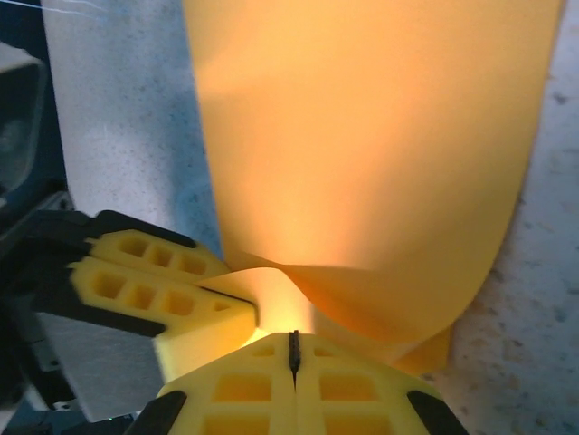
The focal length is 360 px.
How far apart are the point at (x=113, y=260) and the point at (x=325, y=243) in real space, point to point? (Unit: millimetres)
76 millimetres
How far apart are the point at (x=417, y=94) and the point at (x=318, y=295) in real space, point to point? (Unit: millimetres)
62 millimetres
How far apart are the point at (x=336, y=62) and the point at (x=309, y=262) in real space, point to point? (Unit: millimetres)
57 millimetres
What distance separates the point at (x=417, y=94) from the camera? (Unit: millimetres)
74 millimetres
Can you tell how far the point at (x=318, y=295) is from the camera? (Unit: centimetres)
10.8 centimetres
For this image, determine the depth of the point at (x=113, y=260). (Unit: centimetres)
12.4 centimetres
